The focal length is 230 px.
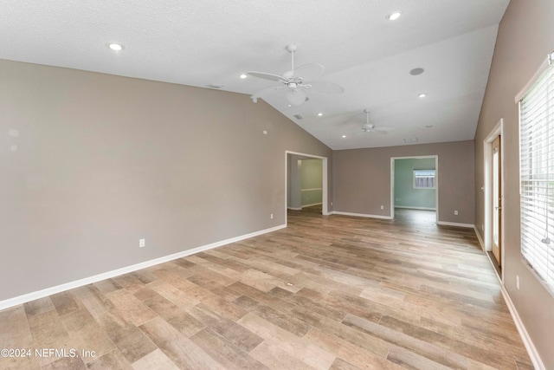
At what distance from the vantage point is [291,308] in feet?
8.25

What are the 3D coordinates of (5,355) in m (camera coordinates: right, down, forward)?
(-2.18, 1.37, 1.88)

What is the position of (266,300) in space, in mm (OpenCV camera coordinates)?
(-124, 1315, 2680)

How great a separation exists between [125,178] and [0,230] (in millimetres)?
1349

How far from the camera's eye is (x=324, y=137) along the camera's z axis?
777cm

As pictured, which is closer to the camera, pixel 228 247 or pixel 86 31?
pixel 86 31

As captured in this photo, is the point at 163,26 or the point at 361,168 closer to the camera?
the point at 163,26

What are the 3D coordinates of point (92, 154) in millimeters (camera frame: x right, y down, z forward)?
(-2499, -410, 3172)

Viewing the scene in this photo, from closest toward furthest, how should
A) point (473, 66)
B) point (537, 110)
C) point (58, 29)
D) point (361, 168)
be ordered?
point (537, 110) → point (58, 29) → point (473, 66) → point (361, 168)

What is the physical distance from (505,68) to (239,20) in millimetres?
3004

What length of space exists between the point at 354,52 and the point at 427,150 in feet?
17.9

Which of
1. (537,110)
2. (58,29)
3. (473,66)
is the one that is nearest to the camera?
(537,110)

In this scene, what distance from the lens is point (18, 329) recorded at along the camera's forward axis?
2.22 metres

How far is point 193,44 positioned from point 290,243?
3.83 meters

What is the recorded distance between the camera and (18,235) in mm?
2682

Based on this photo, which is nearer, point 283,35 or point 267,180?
point 283,35

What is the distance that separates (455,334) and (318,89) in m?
2.92

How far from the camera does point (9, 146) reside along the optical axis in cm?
262

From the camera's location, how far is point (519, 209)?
216 cm

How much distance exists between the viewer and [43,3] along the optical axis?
1.88 meters

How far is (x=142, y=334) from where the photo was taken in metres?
2.11

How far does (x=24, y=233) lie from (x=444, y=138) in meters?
8.89

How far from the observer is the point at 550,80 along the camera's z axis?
4.94 feet
